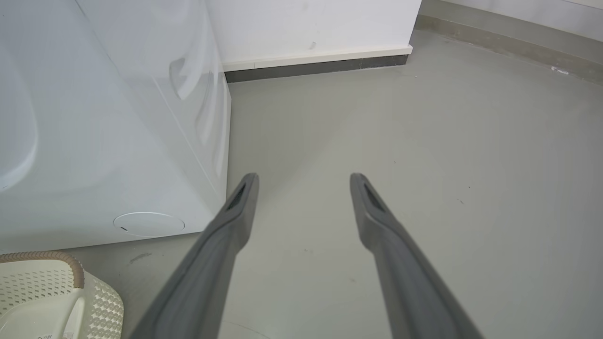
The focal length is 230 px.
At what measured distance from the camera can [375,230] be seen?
0.283 ft

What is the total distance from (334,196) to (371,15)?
0.621 metres

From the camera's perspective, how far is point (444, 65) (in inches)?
36.91

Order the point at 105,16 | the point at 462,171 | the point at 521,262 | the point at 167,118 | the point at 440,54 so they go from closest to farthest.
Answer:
the point at 105,16
the point at 167,118
the point at 521,262
the point at 462,171
the point at 440,54

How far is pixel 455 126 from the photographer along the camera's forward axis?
0.716 m

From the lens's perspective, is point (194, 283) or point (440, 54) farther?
point (440, 54)

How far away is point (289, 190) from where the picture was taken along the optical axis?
1.901 feet

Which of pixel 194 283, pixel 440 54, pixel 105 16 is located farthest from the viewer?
pixel 440 54

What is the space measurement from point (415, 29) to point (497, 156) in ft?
2.756

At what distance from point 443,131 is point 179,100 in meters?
0.713

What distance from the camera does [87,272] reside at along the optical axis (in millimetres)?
329

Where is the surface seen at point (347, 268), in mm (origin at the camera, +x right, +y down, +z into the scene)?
(96, 206, 463)

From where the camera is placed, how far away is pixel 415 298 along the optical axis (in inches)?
2.41

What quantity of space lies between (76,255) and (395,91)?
0.994 metres

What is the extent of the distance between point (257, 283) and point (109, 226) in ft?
0.945

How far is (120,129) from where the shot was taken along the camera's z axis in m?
0.250

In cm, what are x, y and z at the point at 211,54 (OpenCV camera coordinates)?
(-23.0, -29.1, 60.4)

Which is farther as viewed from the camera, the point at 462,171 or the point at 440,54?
the point at 440,54

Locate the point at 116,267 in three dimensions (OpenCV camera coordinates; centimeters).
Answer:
(-37.4, 20.8, 46.3)

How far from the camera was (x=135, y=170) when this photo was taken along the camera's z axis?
0.304m

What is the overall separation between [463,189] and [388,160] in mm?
195

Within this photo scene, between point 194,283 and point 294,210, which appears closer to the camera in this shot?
point 194,283

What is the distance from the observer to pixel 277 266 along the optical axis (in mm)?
468
